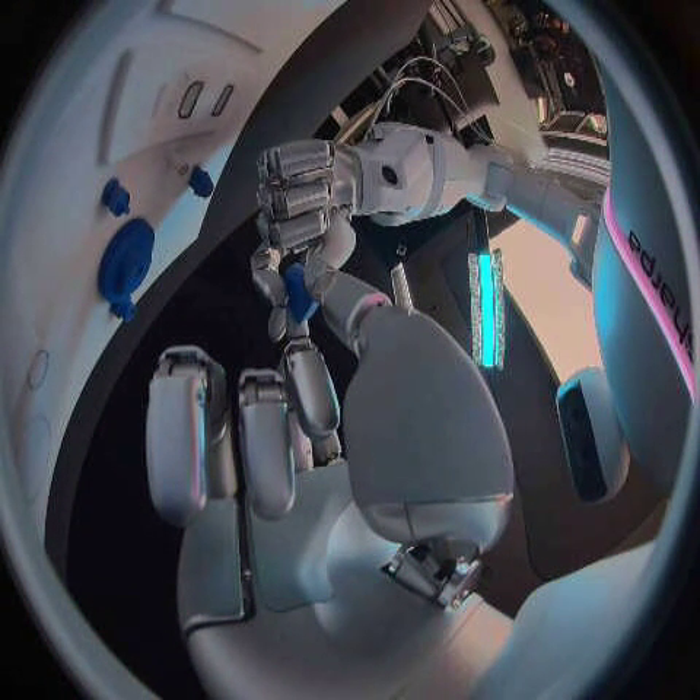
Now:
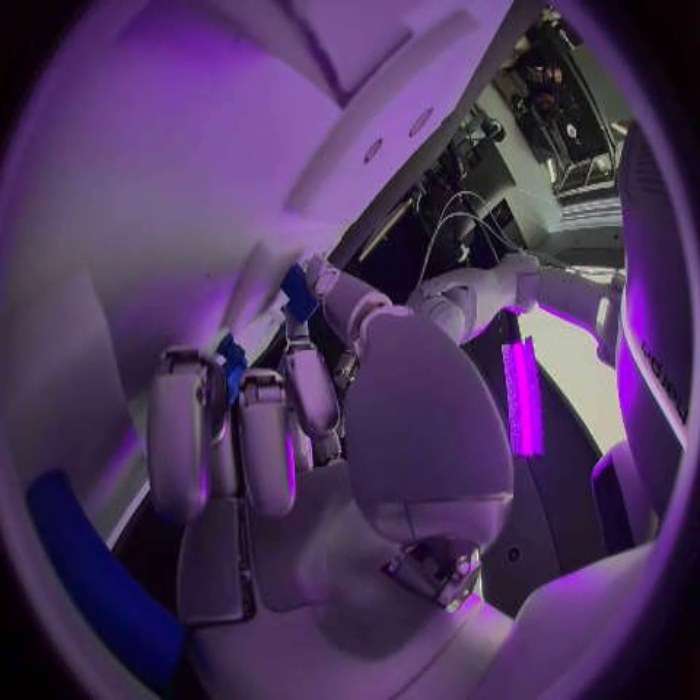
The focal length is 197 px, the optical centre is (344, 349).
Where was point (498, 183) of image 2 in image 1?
[480, 99]
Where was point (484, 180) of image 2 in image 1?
[465, 92]
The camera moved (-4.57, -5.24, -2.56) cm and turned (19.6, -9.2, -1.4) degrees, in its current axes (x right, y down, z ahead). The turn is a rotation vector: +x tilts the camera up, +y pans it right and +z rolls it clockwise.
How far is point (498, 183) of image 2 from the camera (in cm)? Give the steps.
In image 1: (480, 99)
Lens distortion: too large to triangulate
Estimated depth ≈ 85.4 cm
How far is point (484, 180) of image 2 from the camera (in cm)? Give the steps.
In image 1: (465, 92)
Lens distortion: too large to triangulate
Estimated depth ≈ 89.2 cm
